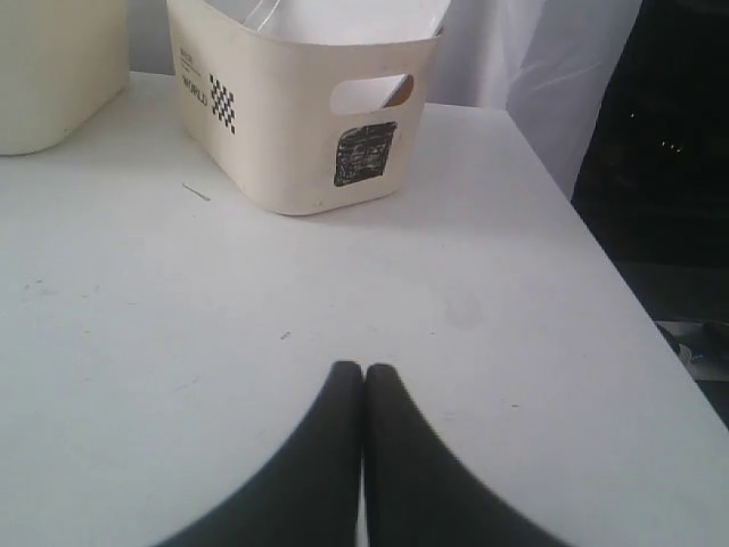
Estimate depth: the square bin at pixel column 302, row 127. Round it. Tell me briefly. The camera is separated from the square bin at pixel column 302, row 127 by 42 cm.
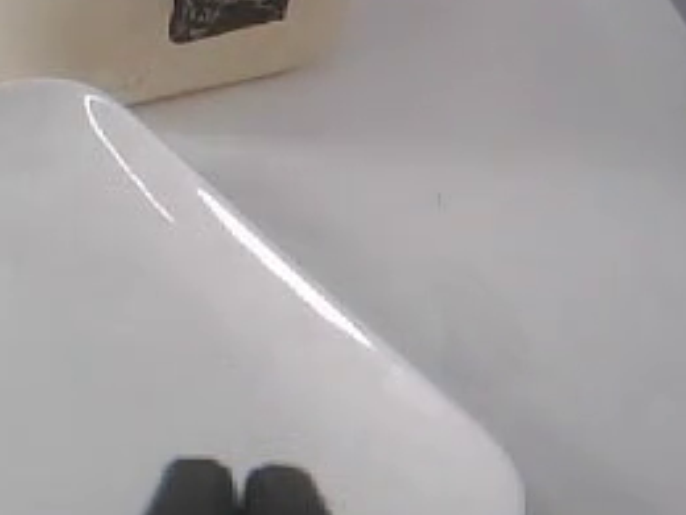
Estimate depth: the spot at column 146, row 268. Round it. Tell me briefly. The camera is separated from the spot at column 146, row 268 by 41 cm.
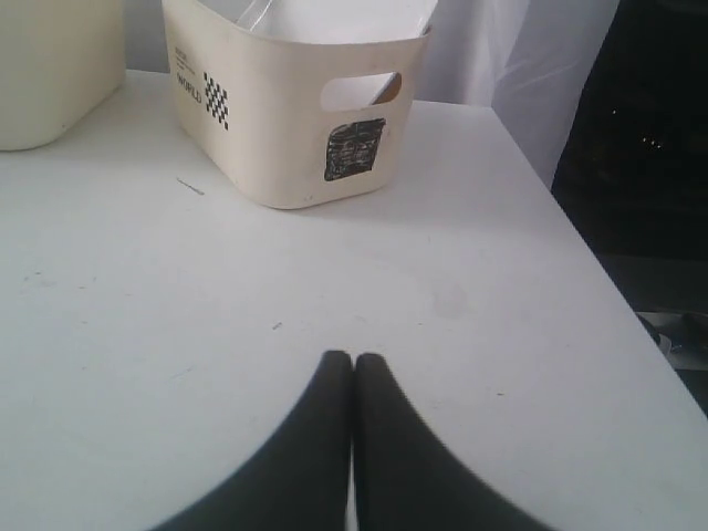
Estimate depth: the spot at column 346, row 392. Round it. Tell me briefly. The camera is separated from the spot at column 346, row 392 by 10 cm.
